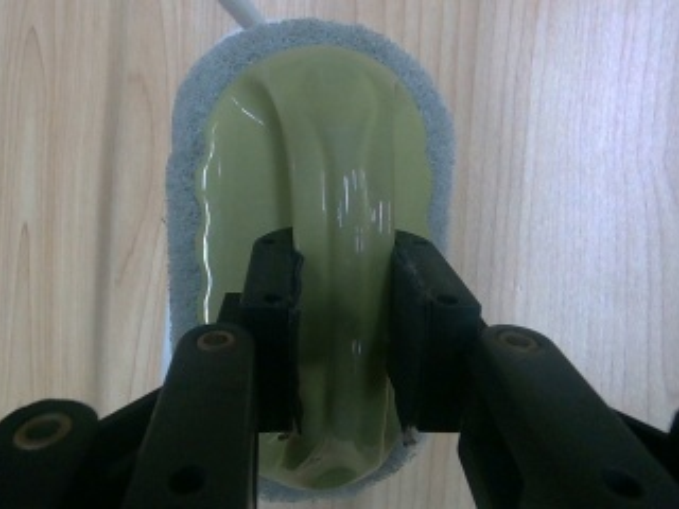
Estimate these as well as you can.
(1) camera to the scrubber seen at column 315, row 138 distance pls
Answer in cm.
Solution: 9.6cm, roughly.
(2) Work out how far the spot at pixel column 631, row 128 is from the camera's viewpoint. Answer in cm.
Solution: Roughly 17.0cm.
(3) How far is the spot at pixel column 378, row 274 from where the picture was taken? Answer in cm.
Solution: Approximately 9.7cm.
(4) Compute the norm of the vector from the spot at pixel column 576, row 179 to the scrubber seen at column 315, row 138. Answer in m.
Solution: ~0.119m
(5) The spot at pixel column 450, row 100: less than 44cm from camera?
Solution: Yes.
